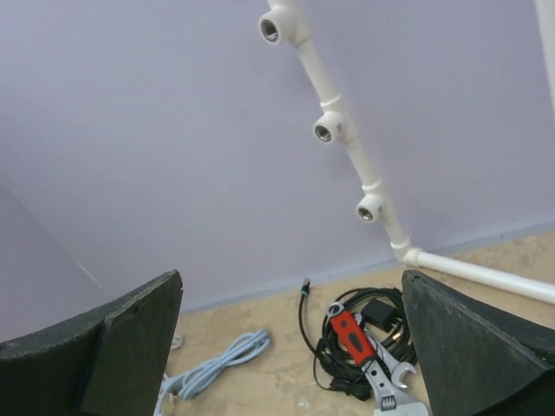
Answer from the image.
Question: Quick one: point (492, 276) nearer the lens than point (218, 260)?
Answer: Yes

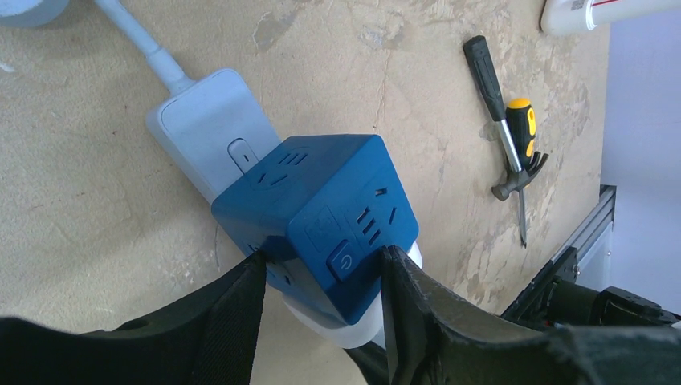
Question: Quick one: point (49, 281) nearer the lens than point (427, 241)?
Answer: Yes

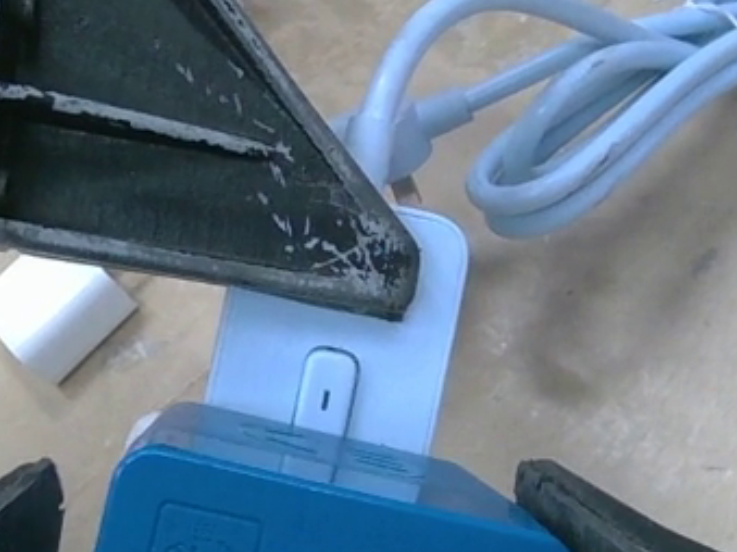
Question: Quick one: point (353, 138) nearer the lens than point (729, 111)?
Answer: Yes

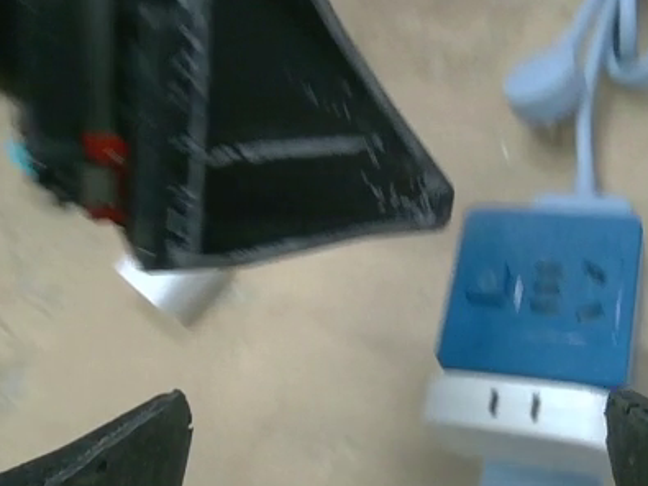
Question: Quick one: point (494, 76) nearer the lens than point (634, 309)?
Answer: No

